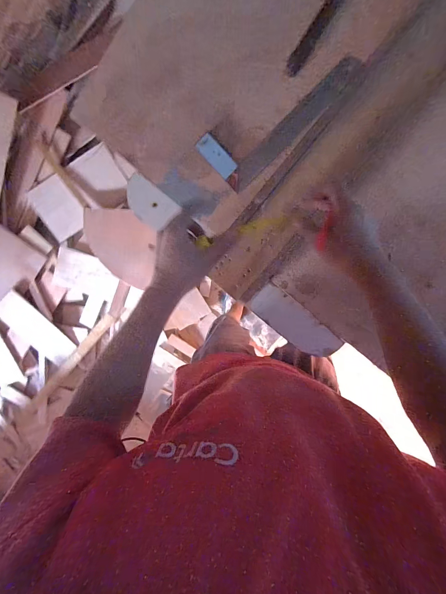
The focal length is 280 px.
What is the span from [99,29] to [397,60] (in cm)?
135.6

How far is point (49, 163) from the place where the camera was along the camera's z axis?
127.4 cm

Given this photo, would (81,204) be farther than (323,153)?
Yes

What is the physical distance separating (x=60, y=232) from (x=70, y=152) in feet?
1.174

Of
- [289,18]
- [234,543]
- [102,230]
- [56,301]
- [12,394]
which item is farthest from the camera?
[12,394]

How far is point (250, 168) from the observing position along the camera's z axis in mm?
545

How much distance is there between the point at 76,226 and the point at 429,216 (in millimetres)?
1378

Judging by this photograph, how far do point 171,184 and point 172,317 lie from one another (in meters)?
0.904

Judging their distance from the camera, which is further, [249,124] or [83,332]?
[83,332]

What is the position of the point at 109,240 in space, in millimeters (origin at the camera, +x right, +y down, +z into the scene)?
(-510, -257, 1280)

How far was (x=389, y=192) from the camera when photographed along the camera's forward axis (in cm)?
52.4

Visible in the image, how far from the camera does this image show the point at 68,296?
142.6 cm

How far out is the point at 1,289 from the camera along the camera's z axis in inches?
54.58

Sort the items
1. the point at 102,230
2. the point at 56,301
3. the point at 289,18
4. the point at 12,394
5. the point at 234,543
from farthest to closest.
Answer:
the point at 12,394
the point at 56,301
the point at 102,230
the point at 289,18
the point at 234,543

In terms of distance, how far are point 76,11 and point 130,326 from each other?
160.5 centimetres

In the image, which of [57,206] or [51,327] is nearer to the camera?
[57,206]

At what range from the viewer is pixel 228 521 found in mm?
371

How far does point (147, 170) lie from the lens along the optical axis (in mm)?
565

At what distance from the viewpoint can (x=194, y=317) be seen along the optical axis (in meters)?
1.412

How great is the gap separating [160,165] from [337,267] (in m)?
0.407

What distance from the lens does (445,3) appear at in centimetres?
45.6

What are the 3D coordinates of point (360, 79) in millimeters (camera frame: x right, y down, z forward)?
(243, -386, 502)

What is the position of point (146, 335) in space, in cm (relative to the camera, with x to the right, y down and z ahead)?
(-10.6, 5.3, 39.6)
